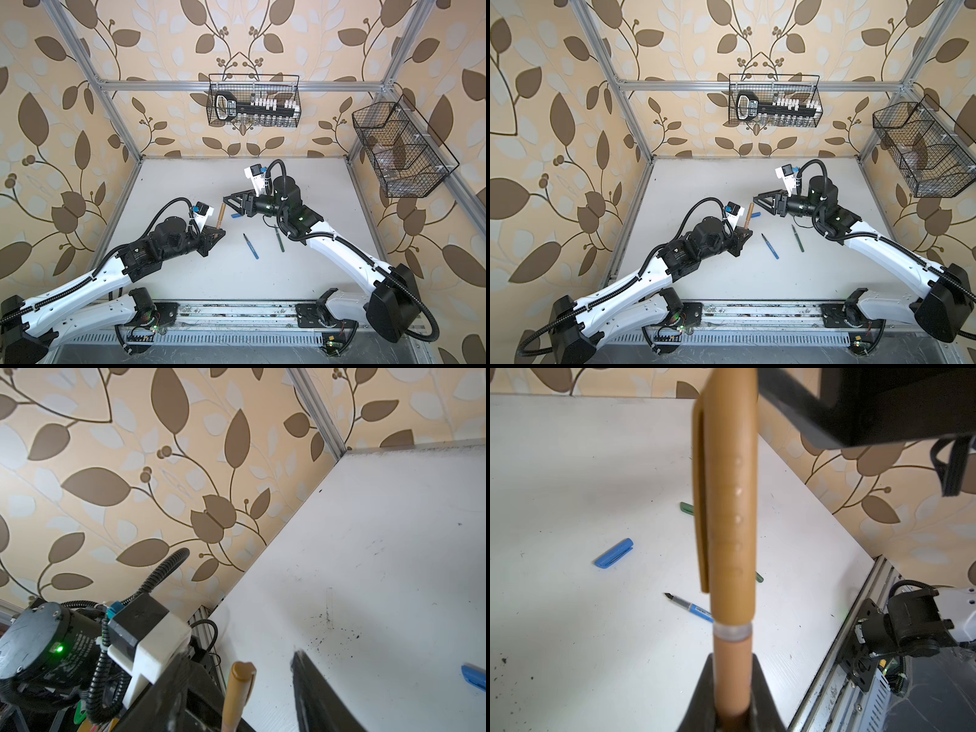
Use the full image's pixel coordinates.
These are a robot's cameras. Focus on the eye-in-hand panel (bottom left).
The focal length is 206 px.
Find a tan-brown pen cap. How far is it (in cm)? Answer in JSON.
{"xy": [241, 682], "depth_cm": 10.9}
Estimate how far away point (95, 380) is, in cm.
48.7
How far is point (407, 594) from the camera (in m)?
0.338
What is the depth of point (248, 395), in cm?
60.8
